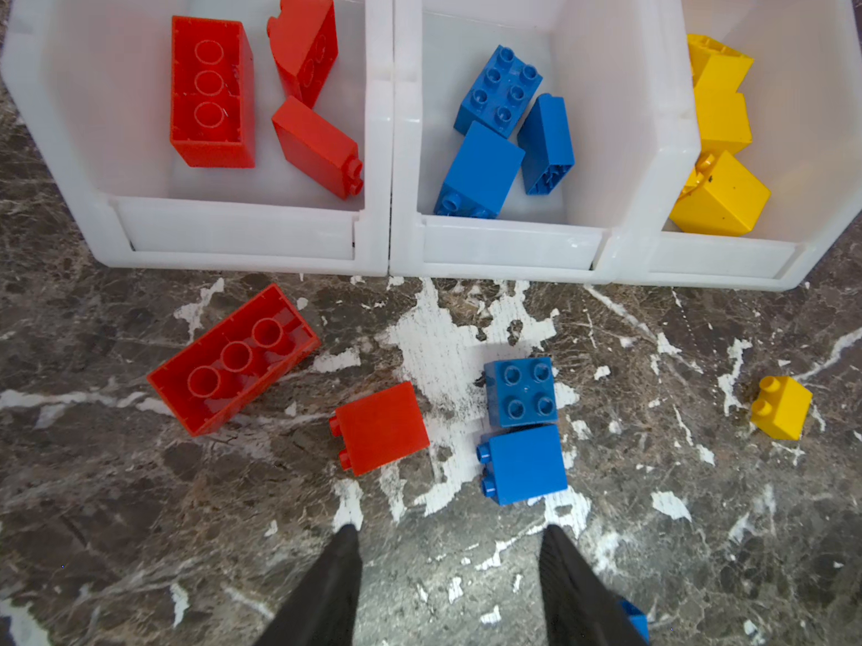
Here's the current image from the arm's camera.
Prompt: If the square blue brick at (486,165) were nudged slightly rightward in the image, would it get farther sideways from the yellow lego at (778,410)?
Response: no

Prompt: If I exchange the positions of the square blue brick at (486,165) and the yellow lego at (778,410), which way does the square blue brick at (486,165) travel in this photo, left or right?
Response: right

